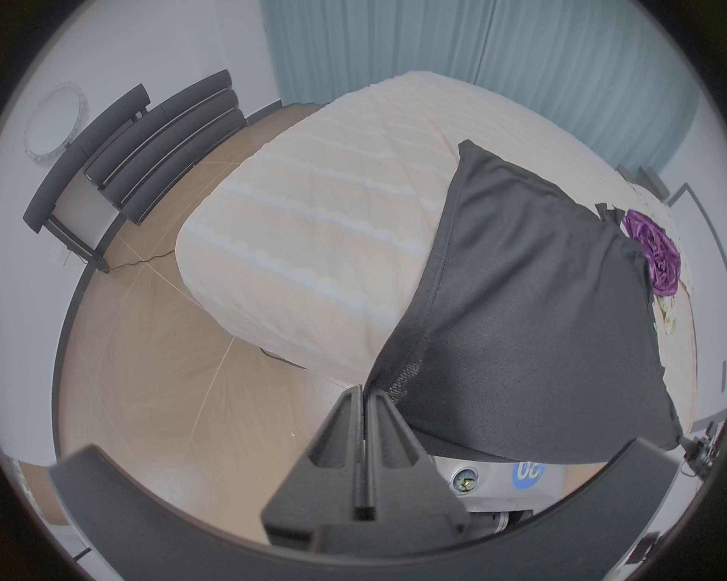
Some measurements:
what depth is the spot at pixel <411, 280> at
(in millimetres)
181mm
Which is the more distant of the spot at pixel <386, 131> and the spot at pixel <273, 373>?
the spot at pixel <273, 373>
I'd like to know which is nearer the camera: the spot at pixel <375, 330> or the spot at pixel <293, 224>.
the spot at pixel <375, 330>
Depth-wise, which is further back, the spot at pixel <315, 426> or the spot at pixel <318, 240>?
the spot at pixel <315, 426>
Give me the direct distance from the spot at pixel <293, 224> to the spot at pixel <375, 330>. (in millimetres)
143mm
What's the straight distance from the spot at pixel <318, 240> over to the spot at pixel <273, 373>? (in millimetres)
524mm
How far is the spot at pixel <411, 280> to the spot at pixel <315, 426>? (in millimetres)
538mm
